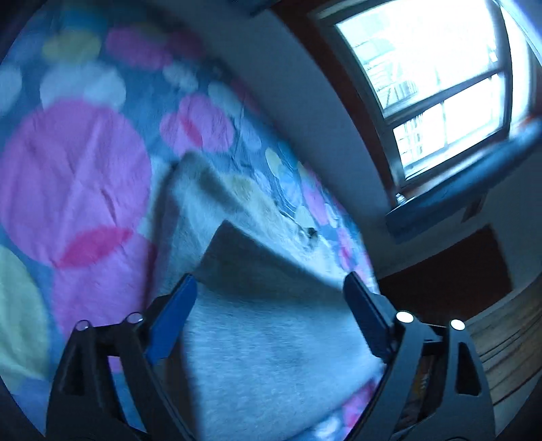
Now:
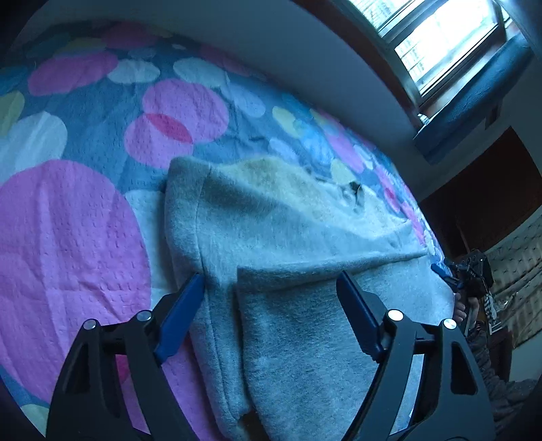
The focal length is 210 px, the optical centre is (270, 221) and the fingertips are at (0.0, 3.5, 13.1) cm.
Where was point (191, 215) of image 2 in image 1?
[186, 188]
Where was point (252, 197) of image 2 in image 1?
[228, 196]
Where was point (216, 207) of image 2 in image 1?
[203, 191]
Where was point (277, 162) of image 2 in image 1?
[253, 185]
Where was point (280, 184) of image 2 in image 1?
[250, 200]
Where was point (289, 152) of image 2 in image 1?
[266, 184]
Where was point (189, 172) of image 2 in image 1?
[196, 160]
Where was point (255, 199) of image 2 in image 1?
[230, 199]
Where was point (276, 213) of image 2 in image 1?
[240, 215]
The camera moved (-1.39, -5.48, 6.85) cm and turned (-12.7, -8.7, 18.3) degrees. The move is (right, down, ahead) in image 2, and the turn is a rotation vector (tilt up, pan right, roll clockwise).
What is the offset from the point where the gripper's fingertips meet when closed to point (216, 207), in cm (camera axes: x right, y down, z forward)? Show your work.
Match in image 1: (203, 191)
Lens distortion: small
Corrected for the turn = (203, 191) rotated by (12.7, 8.7, -18.3) degrees = (221, 162)
Disparity in y = 162 − 207 = -45 px
Pixels from centre = 162 − 221 = -59 px
Depth = (focal length × move down − pixels from centre × move ahead) ÷ disparity = (210 × (-5.48) − (-59) × 6.85) ÷ (-45) = (-1150.8 − (-404.15)) ÷ (-45) = -746.65 ÷ (-45) = 16.6 cm
Right of the camera = (x − centre x) × depth ÷ focal length = (216 − 270) × 16.6 ÷ 210 = -4.3 cm
Down from the camera = (y − centre y) × depth ÷ focal length = (207 − 221) × 16.6 ÷ 210 = -1.1 cm
Offset = (right, down, depth) − fingertips = (-4.3, -1.1, 16.6) − (0.0, 3.5, 13.1) = (-4.3, -4.6, 3.5) cm
Between the fingers? no
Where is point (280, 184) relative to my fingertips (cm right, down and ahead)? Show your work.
Match in image 1: (250, 200)
Lens distortion: small
Corrected for the turn = (250, 200) rotated by (12.7, 8.7, -18.3) degrees = (268, 155)
Disparity in y = 155 − 184 = -29 px
Pixels from centre = 155 − 221 = -66 px
Depth = (focal length × move down − pixels from centre × move ahead) ÷ disparity = (210 × (-5.48) − (-66) × 6.85) ÷ (-29) = (-1150.8 − (-452.1)) ÷ (-29) = -698.7 ÷ (-29) = 24.1 cm
Right of the camera = (x − centre x) × depth ÷ focal length = (280 − 270) × 24.1 ÷ 210 = 1.1 cm
Down from the camera = (y − centre y) × depth ÷ focal length = (184 − 221) × 24.1 ÷ 210 = -4.2 cm
Offset = (right, down, depth) − fingertips = (1.1, -4.2, 24.1) − (0.0, 3.5, 13.1) = (1.1, -7.7, 11.0) cm
Between the fingers? no
